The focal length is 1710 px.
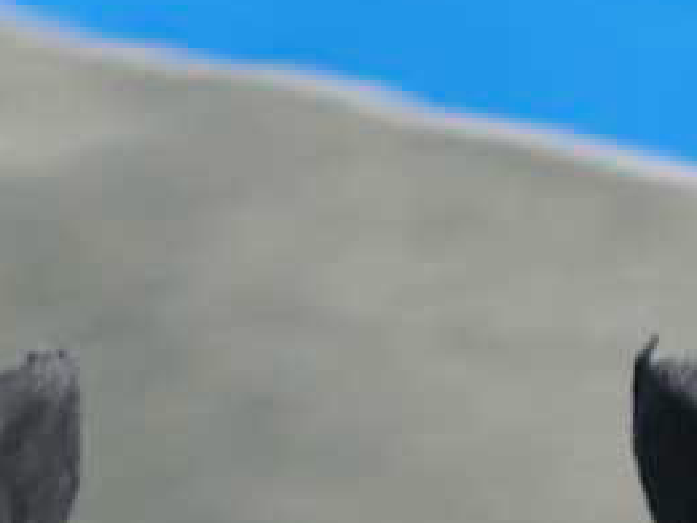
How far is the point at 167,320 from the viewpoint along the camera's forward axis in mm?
392

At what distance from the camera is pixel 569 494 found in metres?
0.387

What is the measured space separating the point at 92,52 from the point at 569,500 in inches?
6.98

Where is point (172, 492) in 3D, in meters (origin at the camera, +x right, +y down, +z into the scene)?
(-0.038, 0.050, 0.367)

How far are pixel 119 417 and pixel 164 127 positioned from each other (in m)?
0.096

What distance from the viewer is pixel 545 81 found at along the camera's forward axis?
1.564 feet

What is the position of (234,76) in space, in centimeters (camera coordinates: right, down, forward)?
(-3.0, -4.9, 45.7)

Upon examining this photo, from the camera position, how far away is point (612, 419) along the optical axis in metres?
0.400

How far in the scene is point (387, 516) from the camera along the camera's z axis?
0.373m

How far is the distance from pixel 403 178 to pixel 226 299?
0.201 ft

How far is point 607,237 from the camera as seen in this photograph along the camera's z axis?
43.1 centimetres

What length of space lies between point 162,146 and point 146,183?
16mm

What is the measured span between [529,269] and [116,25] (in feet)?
0.441

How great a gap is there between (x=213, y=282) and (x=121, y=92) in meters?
0.077

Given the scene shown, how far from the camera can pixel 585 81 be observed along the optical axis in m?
0.480

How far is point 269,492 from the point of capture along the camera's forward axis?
37.1 cm

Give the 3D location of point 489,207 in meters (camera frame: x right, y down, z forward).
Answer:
(0.035, -0.013, 0.429)

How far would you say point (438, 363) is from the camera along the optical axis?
15.72 inches
